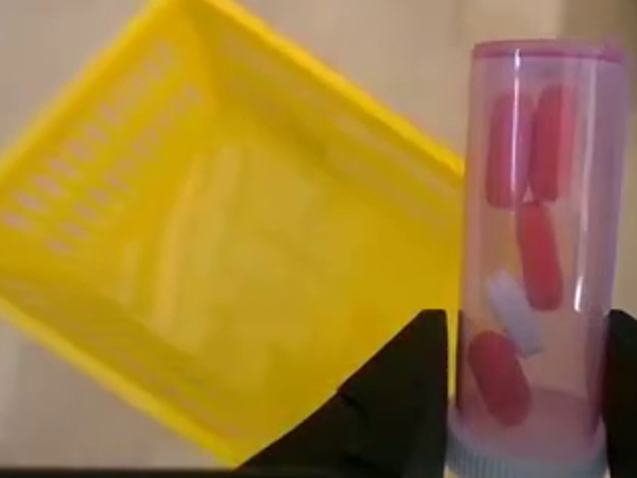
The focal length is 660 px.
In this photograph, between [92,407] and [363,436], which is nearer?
[363,436]

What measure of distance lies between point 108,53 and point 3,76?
9.9 cm

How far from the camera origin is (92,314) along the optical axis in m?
0.244

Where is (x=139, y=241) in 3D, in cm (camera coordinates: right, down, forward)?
(-6.7, 0.1, 27.3)

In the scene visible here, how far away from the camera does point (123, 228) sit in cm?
27.0

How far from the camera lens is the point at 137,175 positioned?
0.261 m

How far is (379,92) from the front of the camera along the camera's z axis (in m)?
0.290

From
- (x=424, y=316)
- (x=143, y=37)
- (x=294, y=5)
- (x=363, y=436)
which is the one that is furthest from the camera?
(x=294, y=5)

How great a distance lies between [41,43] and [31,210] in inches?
4.05

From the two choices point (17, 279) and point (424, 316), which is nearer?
point (424, 316)

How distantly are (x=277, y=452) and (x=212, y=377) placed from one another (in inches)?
7.79

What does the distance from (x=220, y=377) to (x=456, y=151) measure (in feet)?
0.441

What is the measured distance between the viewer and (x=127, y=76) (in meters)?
0.221

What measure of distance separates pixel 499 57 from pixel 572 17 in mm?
258

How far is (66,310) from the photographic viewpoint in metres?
0.228

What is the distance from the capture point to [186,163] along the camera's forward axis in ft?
0.915

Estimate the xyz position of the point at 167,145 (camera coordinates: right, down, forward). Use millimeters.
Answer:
(-56, -36, 266)

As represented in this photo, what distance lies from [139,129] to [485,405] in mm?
189

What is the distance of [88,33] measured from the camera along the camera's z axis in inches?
11.51

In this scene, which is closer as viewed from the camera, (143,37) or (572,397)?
(572,397)

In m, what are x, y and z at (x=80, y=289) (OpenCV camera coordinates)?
(-0.083, 0.018, 0.256)

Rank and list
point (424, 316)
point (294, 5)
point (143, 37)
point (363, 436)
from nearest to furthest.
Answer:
point (363, 436), point (424, 316), point (143, 37), point (294, 5)

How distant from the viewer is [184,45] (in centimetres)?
23.7
